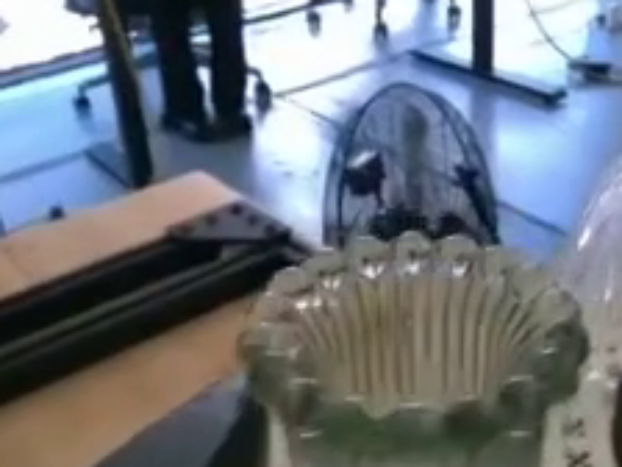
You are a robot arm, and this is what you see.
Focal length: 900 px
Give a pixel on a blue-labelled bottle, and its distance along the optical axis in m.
Not found.
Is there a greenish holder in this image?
Yes.
